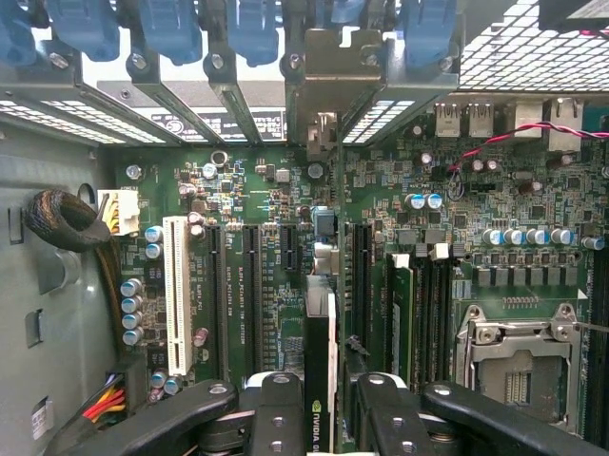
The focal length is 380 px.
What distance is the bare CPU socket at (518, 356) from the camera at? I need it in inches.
8.7 in
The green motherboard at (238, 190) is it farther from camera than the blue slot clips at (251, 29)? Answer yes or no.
yes
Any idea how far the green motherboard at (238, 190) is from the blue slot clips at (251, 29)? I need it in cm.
12.7 cm
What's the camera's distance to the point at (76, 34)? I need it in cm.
8.6 cm
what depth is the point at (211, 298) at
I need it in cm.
21.1 cm
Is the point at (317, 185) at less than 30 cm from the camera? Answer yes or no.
yes
